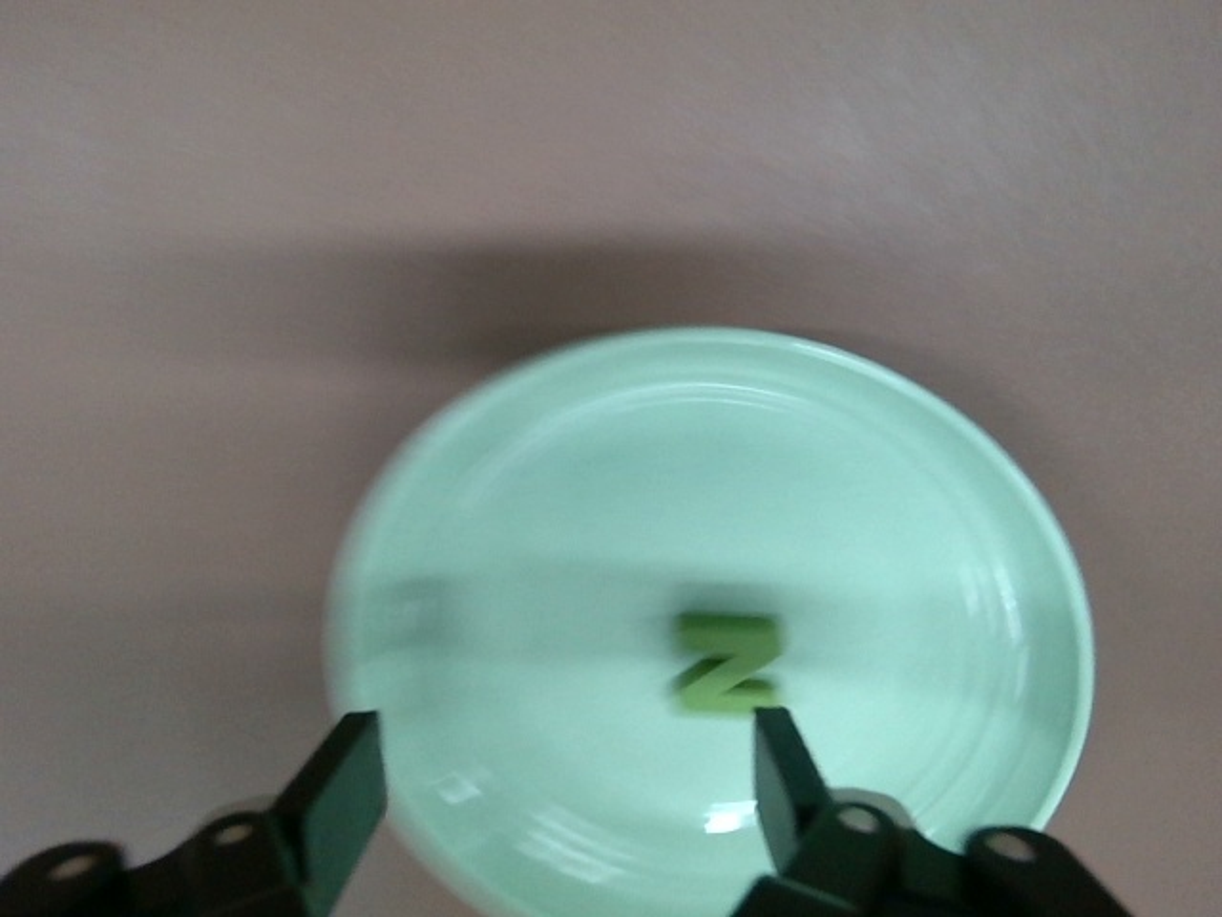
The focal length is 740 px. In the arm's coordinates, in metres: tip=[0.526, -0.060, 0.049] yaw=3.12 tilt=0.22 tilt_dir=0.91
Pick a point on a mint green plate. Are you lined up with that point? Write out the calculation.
Mint green plate: pixel (631, 482)
Spot straight below the gripper: (601, 612)
Gap right in the picture ≈ 0.008 m
Gap up in the picture ≈ 0.041 m
Picture right, in the arm's axes = (cos(yaw), sin(yaw)) = (cos(3.12), sin(3.12)) = (-1.000, 0.022)
Picture up, in the arm's axes = (-sin(yaw), cos(yaw)) = (-0.022, -1.000)
Move = gap right * picture right + gap up * picture up = 0.008 * (-1.000, 0.022) + 0.041 * (-0.022, -1.000) = (-0.009, -0.041) m
New position = tip + move = (0.526, -0.060) + (-0.009, -0.041) = (0.517, -0.101) m
Length of the move = sqrt((-0.009)^2 + (-0.041)^2) = 0.042 m
Lined up (within 0.02 m)? 0.042 >= 0.02, so no
